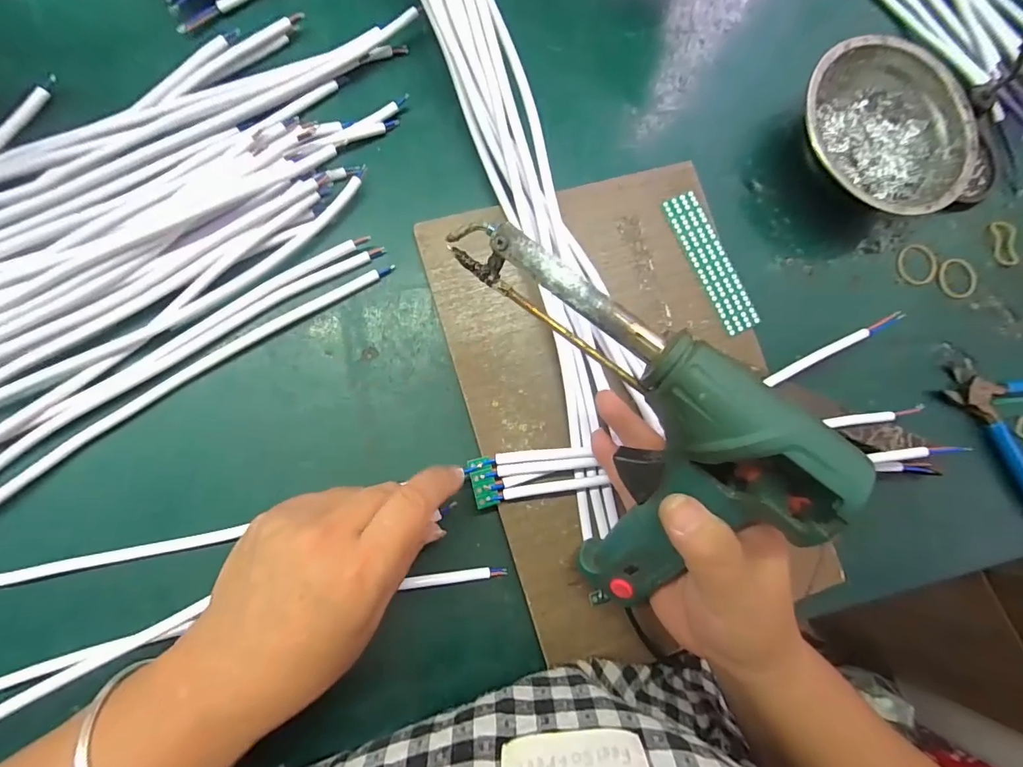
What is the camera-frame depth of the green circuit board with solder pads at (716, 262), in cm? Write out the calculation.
Edge pixels: (675, 195), (744, 330)
True size across the view ≈ 10.3 cm
Size in pixels = sqrt((744 - 675)^2 + (330 - 195)^2) = 152 px
Focal length ≈ 460 px
Depth = focal length * true size / size in pixels = 460 * 10.3 / 152 = 31.2 cm
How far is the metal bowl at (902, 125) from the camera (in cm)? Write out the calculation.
Edge pixels: (893, 35), (894, 215)
True size across the view ≈ 12.8 cm
Size in pixels = sqrt((894 - 893)^2 + (215 - 35)^2) = 180 px
Depth = focal length * true size / size in pixels = 460 * 12.8 / 180 = 32.7 cm
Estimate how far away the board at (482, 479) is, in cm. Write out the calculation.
Edge pixels: (478, 458), (477, 509)
True size across the view ≈ 3.0 cm
Size in pixels = sqrt((478 - 477)^2 + (509 - 458)^2) = 51 px
Depth = focal length * true size / size in pixels = 460 * 3.0 / 51 = 27.1 cm
